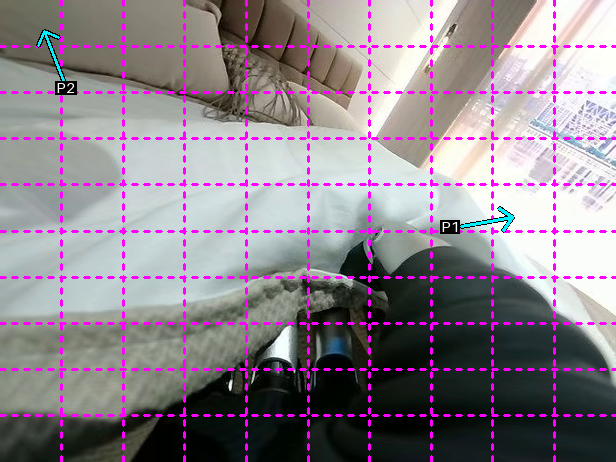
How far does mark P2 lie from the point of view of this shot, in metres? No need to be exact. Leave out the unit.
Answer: 0.62
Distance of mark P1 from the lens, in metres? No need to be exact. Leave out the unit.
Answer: 2.19
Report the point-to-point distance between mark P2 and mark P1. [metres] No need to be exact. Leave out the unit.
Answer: 2.61
